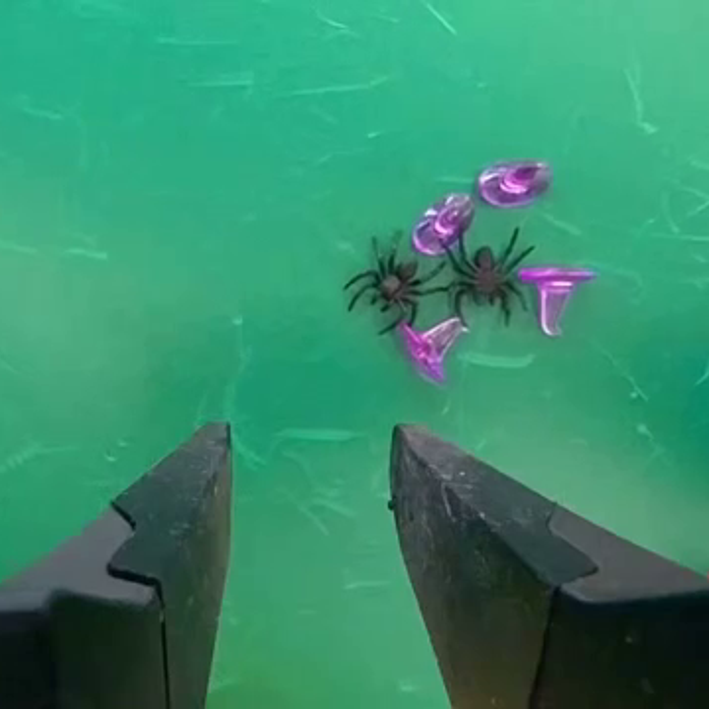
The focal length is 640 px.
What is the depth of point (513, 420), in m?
0.213
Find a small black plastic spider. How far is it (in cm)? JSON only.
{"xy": [390, 278], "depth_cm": 21.4}
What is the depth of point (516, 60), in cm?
21.1
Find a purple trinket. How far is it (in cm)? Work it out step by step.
Location: (556, 278)
Opposite edges: (518, 273), (566, 301)
Size in pixels = sqrt((566 - 518)**2 + (301 - 273)**2) = 56 px
Real size ~ 1.8 cm
Depth = focal length * real size / size in pixels = 640 * 1.8 / 56 = 20.6 cm
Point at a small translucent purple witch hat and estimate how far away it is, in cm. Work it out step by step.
Location: (513, 184)
Opposite edges: (477, 184), (548, 184)
Size in pixels = 548 - 477 = 71 px
Real size ~ 2.3 cm
Depth = focal length * real size / size in pixels = 640 * 2.3 / 71 = 20.7 cm
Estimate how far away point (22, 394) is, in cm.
22.2
